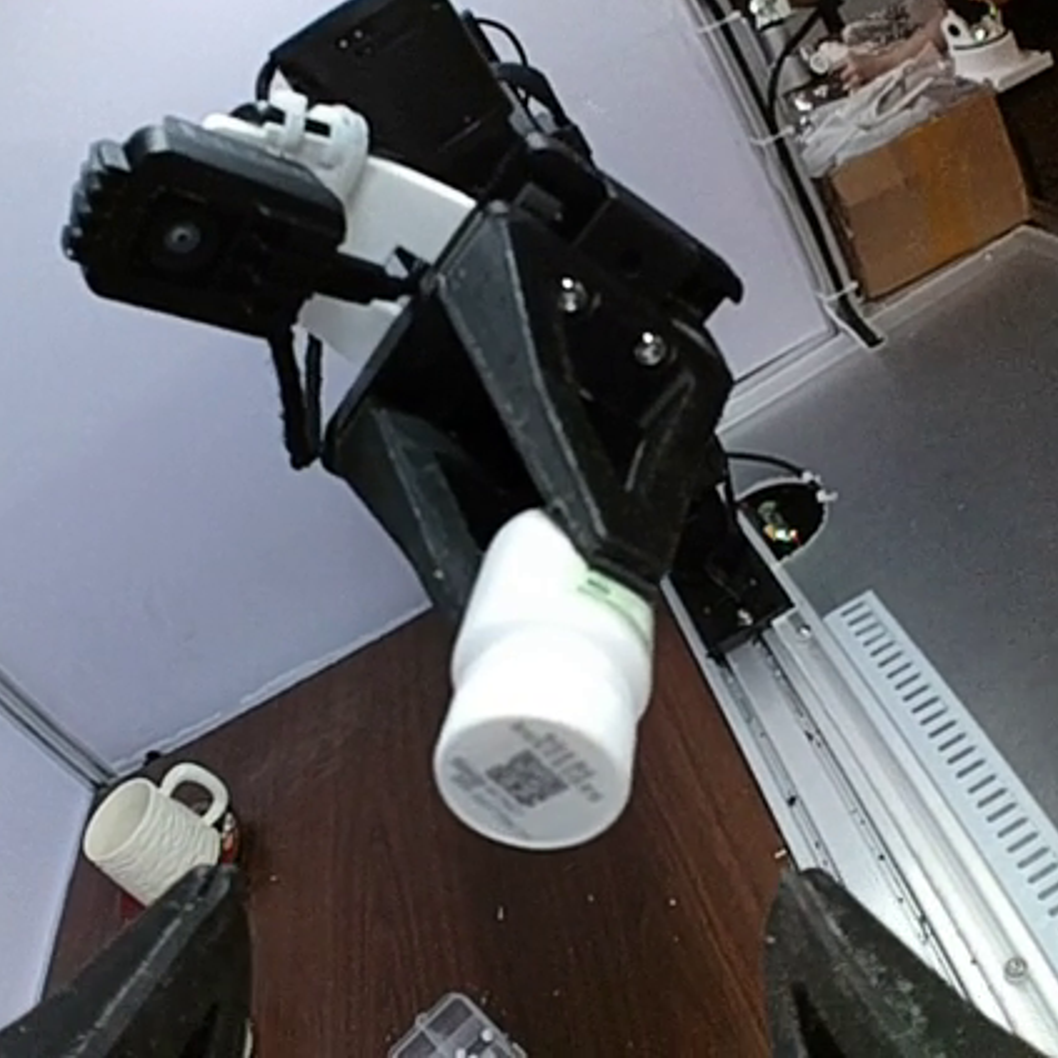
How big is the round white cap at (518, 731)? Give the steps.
Real size: about 2.4 cm
Endpoints: (452, 709), (632, 769)
Size in pixels = sqrt((632 - 452)^2 + (769 - 709)^2) = 190 px
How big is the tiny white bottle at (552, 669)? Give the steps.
Real size: about 4.4 cm
Endpoints: (517, 846), (576, 552)
Size in pixels = sqrt((576 - 517)^2 + (846 - 552)^2) = 300 px
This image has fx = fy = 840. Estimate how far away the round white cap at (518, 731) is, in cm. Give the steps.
Depth = focal length * real size / size in pixels = 840 * 2.4 / 190 = 10.6 cm
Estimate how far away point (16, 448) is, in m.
0.76
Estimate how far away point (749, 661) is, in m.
0.55
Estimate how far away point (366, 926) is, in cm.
54.1
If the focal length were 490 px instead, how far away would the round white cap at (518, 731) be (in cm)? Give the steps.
Depth = focal length * real size / size in pixels = 490 * 2.4 / 190 = 6.2 cm
